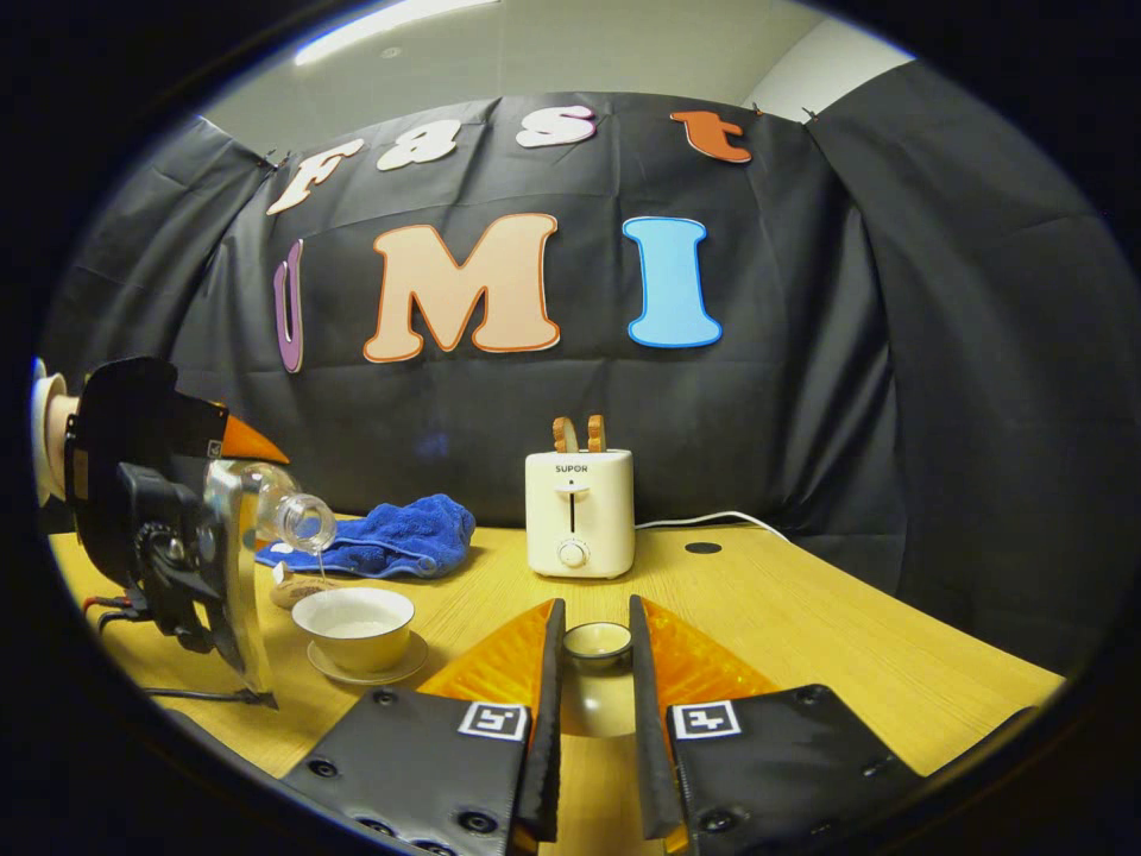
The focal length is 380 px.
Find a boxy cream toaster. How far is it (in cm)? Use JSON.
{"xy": [578, 479], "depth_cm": 43.8}
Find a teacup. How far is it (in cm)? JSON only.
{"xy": [355, 620], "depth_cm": 20.4}
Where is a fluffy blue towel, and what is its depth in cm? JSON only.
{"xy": [408, 539], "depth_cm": 43.7}
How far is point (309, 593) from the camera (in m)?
0.286
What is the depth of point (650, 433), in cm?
67.8
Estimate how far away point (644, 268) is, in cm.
66.6
